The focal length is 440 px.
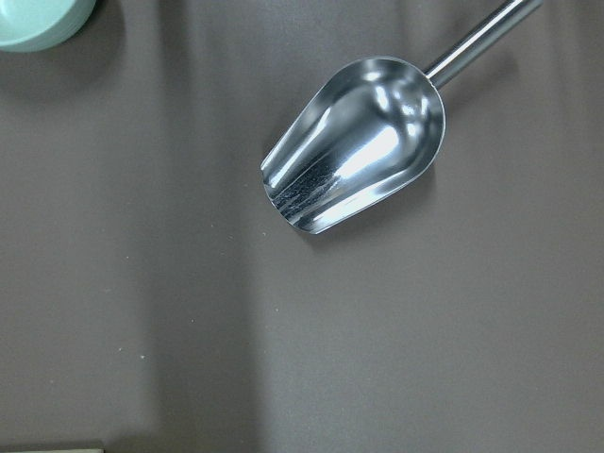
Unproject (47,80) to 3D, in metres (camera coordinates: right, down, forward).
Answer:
(-0.215, -0.121, 0.366)

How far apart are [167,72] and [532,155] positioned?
1.010 feet

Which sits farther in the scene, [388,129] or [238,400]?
[238,400]

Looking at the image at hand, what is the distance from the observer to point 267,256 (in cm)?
36.0

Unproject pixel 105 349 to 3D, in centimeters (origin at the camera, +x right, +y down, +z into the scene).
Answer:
(-16.5, 10.4, 36.3)

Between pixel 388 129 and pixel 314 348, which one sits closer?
pixel 388 129

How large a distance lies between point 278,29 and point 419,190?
0.176m

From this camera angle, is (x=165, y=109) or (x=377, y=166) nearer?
(x=377, y=166)

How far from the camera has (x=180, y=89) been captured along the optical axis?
0.363 m

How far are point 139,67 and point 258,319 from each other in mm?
232

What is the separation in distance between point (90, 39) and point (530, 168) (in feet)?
1.247

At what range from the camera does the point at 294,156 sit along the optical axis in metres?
0.339

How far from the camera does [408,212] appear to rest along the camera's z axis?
357 millimetres

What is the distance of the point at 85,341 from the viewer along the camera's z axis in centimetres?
36.4

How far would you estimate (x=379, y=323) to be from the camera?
0.358 metres

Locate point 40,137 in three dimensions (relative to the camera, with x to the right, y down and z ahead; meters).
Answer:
(-0.221, -0.074, 0.366)

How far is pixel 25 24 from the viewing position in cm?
36.0

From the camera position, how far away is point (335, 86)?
0.327 metres

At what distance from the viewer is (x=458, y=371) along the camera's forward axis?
0.356 m

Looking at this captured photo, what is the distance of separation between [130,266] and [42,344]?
0.327ft

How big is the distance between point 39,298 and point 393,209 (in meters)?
0.304
